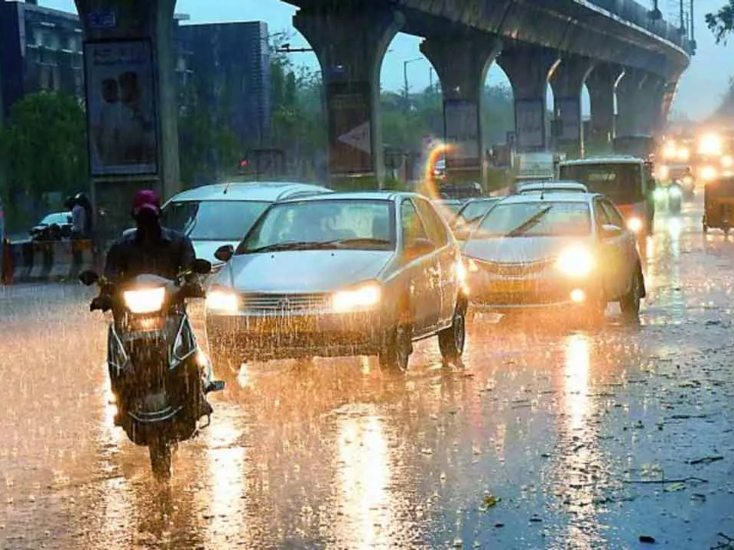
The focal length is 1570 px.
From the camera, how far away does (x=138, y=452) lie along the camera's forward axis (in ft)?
31.9

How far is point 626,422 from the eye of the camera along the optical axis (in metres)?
10.4

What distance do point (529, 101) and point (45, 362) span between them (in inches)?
2518

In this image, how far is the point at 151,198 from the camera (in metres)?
9.09

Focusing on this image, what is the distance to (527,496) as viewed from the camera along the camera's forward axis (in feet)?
26.4

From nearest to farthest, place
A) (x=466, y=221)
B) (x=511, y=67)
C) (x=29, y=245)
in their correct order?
(x=466, y=221), (x=29, y=245), (x=511, y=67)

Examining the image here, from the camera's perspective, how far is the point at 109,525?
754 cm

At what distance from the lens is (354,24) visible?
48530mm

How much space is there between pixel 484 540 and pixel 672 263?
22877mm

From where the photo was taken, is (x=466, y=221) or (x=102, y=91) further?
(x=102, y=91)

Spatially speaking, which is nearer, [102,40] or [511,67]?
[102,40]

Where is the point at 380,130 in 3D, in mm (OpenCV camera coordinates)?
(429, -4645, 50352)

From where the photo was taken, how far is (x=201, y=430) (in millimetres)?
10543

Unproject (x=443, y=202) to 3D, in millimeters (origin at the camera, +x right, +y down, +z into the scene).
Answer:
(1679, -1595, 34333)

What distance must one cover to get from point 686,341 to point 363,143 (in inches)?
1302

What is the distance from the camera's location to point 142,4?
3367 cm

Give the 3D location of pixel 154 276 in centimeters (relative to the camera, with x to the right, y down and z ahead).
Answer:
(-115, 1, 849)

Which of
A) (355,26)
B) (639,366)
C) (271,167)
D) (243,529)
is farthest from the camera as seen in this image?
(271,167)

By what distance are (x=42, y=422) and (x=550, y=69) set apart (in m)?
68.1

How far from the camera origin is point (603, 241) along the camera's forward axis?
18532 mm

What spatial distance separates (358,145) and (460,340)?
1327 inches

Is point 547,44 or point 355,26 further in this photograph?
point 547,44

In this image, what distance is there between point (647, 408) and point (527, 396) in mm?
1075
